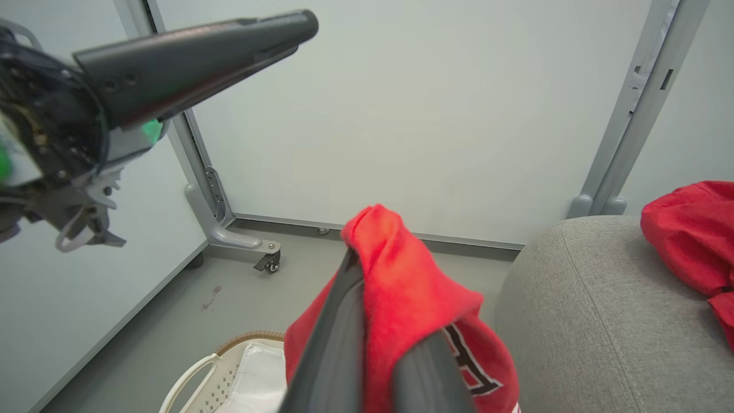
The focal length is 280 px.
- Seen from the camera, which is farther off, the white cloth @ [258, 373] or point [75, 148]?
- The white cloth @ [258, 373]
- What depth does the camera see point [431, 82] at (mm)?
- 566 mm
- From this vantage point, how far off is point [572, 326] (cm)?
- 27.9 cm
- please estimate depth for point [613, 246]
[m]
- 0.319 m
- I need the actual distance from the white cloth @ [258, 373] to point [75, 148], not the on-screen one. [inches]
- 19.0 in
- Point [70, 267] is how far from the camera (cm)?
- 47.1 cm
